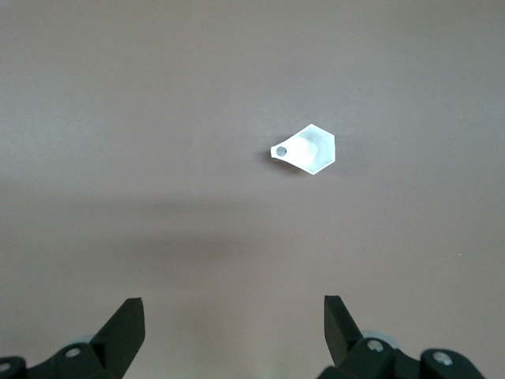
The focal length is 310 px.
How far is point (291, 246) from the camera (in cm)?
65.7
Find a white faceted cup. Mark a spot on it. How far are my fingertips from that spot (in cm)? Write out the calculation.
Where the fingertips would meet: pixel (234, 301), depth ≈ 16.4 cm
White faceted cup: pixel (310, 149), depth ≈ 59.1 cm
Forward = object depth - fingertip depth = 59.1 - 16.4 = 42.7 cm
Right of the fingertips ≈ 11.9 cm
Down from the fingertips ≈ -13.9 cm
Total distance = √(forward² + right² + down²) = √(42.7² + 11.9² + (-13.9)²) = 46.5 cm
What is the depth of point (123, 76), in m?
0.627
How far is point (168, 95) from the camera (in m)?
0.629
